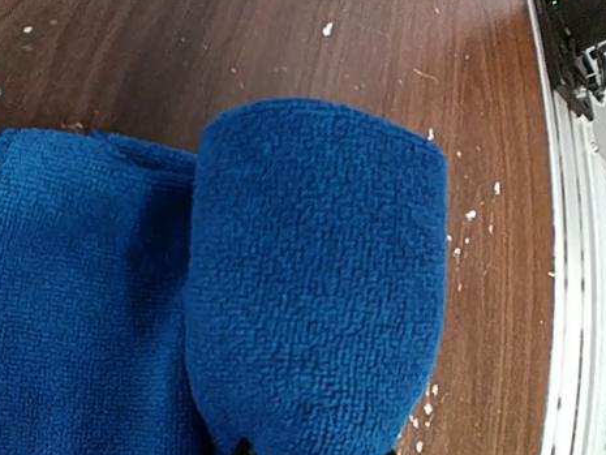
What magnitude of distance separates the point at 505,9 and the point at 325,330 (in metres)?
0.313

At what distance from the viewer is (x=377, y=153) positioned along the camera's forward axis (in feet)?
0.249

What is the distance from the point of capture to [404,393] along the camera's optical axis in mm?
76

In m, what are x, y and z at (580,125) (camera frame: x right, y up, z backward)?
(0.233, 0.086, -0.312)

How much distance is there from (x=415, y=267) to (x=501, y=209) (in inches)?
6.00

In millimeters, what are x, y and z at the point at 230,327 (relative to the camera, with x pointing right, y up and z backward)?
(-13, -18, -75)

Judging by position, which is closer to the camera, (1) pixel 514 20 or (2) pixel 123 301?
(2) pixel 123 301

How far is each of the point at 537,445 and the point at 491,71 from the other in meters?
0.216

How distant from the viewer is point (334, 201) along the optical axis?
73 mm

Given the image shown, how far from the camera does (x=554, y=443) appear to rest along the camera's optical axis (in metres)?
0.201

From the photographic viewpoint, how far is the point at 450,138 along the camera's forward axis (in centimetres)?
19.4

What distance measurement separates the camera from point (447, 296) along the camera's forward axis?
170mm

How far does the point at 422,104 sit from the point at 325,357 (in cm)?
14.7

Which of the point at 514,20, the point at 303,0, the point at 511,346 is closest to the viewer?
the point at 303,0

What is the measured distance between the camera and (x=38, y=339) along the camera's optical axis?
0.260ft

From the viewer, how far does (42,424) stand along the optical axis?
0.076m

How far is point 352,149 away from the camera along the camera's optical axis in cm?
7.4

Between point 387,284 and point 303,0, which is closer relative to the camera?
point 387,284

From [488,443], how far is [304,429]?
0.142m

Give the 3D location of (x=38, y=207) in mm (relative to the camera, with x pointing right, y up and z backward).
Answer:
(-57, 4, -82)

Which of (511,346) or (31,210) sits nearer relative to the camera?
(31,210)

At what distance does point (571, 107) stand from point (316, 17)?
0.263 meters

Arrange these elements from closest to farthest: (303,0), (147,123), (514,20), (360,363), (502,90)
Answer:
(360,363) → (147,123) → (303,0) → (502,90) → (514,20)
